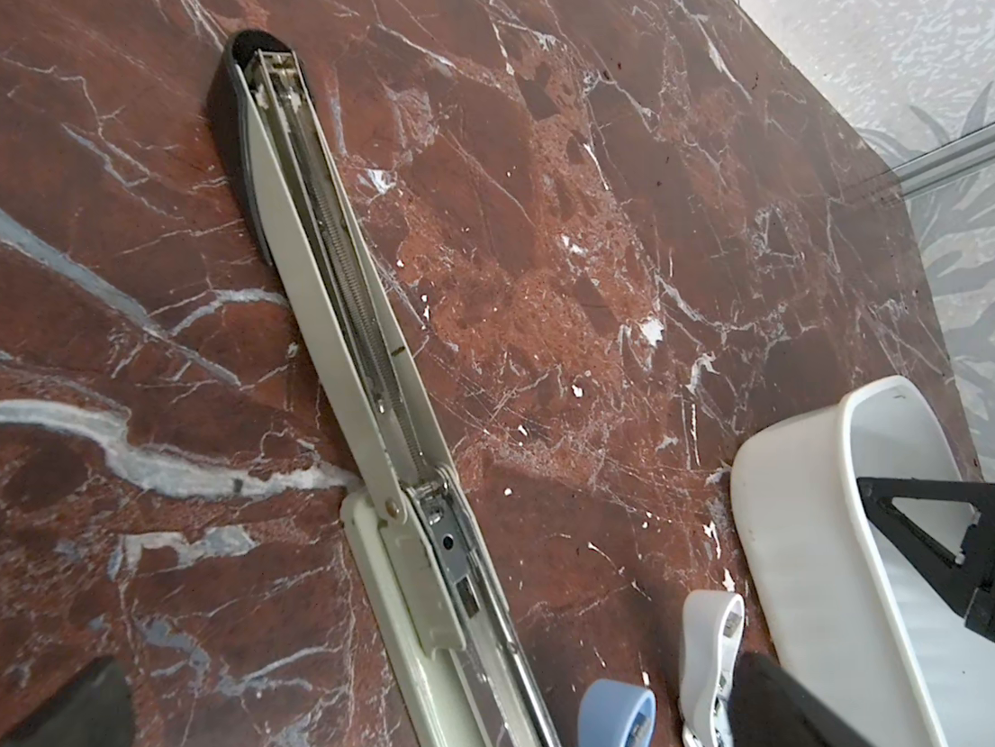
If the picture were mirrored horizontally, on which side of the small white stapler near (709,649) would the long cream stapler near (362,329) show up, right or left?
right

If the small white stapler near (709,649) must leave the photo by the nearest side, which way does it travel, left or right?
right

